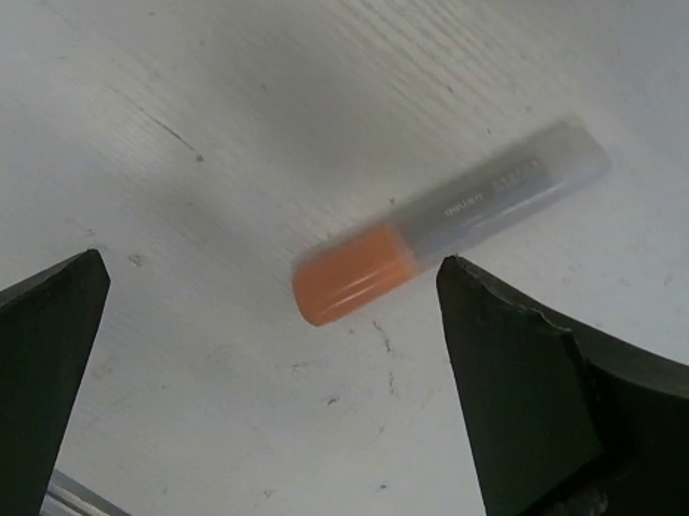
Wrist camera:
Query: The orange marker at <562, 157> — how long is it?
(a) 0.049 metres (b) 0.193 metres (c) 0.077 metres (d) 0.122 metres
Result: (d) 0.122 metres
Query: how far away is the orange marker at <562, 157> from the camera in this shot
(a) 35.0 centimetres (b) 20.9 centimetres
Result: (b) 20.9 centimetres
